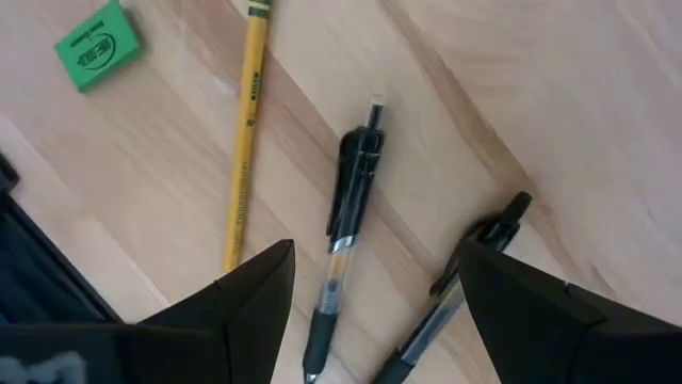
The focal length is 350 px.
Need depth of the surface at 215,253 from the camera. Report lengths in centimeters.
Estimated at 17.4 cm.

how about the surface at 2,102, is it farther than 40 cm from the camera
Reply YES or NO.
NO.

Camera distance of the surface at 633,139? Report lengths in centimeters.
Close to 11.1 cm.

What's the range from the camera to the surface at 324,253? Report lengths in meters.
The depth is 0.157 m.

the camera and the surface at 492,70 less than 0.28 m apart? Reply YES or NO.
YES.

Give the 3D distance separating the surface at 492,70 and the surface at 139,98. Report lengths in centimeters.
Around 14.9 cm.

